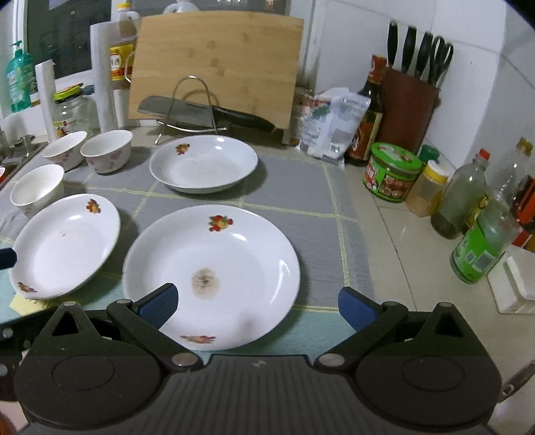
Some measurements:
If a cloth were dragged sideways across the view toward the right, which would be the final one it met, the brown stain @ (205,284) or the knife block @ (409,98)?
the knife block
Suppose a bug flipped the camera feed horizontally. Would the knife block @ (409,98) then show up to the right or left of the brown stain?
left
Comparing closeness to the camera, which of these claims is a mistake: the brown stain is nearer or the knife block @ (409,98) is nearer?
the knife block is nearer
